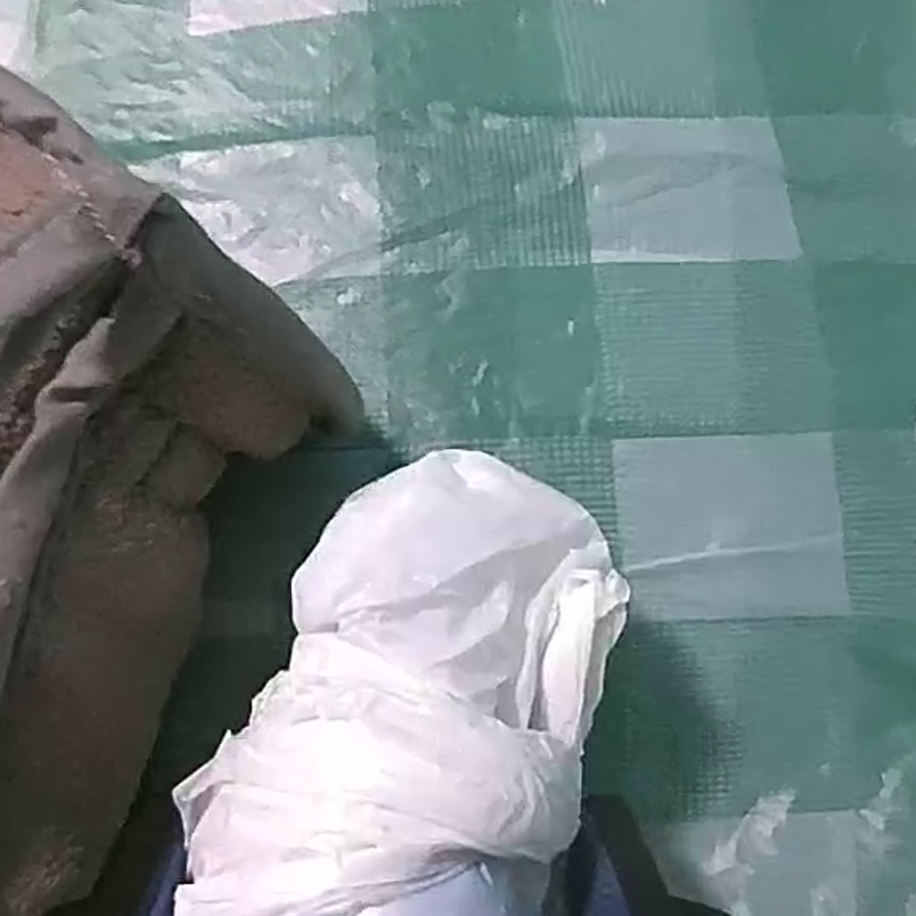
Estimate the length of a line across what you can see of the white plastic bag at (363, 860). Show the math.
Physical size ≈ 3.9 cm
Edge pixels: (184, 823), (543, 898)
Apparent size = sqrt((543 - 184)^2 + (898 - 823)^2) = 367 px
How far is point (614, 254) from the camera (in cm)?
15.2
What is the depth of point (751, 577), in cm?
14.3
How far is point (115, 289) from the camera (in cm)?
9.6
